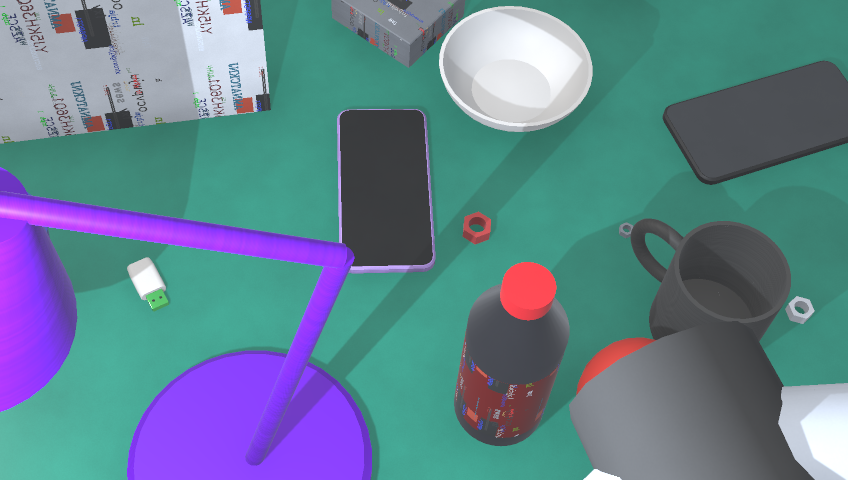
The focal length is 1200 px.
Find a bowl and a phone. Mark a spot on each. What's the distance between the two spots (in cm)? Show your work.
Bowl: pixel (515, 68), depth: about 95.0 cm
Phone: pixel (385, 190), depth: about 87.9 cm
Gap across the image: about 14.1 cm
Depth gap = 95.0 - 87.9 = 7.1 cm
Distance = sqrt(gap across the image^2 + depth gap^2) = sqrt(14.1^2 + 7.1^2) = 15.8 cm
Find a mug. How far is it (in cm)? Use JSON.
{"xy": [714, 276], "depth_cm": 85.2}
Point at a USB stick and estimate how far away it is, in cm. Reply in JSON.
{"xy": [148, 283], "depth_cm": 82.8}
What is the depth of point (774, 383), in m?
0.430
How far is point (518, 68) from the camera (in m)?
0.950
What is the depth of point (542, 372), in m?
0.699
